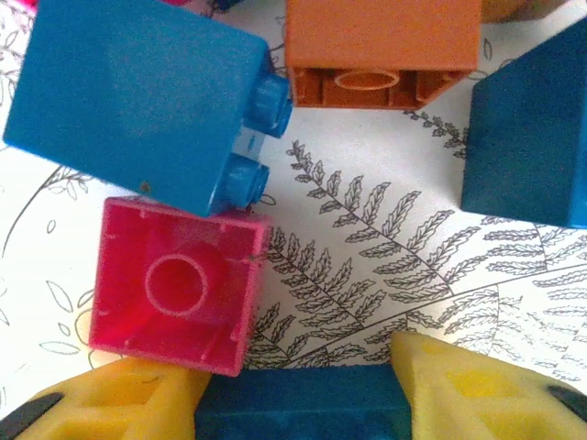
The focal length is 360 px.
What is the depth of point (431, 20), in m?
0.056
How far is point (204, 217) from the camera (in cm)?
6.3
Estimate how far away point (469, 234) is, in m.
0.091
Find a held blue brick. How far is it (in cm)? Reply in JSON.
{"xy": [298, 403], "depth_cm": 7.7}
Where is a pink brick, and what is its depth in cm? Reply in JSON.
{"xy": [179, 289], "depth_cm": 7.9}
